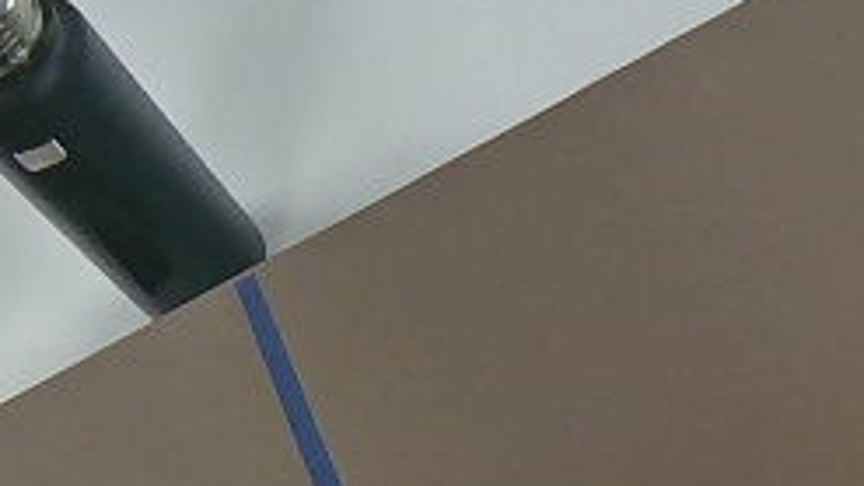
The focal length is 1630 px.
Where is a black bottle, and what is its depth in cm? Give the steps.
Location: (22, 75)
Opposite edges: (12, 178), (123, 67)
Span in pixels = √((123 − 12)² + (178 − 67)²) = 157 px
Actual span ≈ 6.6 cm
Depth = focal length × actual span ÷ span in pixels = 1630 × 6.6 ÷ 157 = 68.5 cm
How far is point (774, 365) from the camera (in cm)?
61.1
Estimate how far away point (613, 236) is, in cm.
65.3
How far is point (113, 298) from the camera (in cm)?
82.7
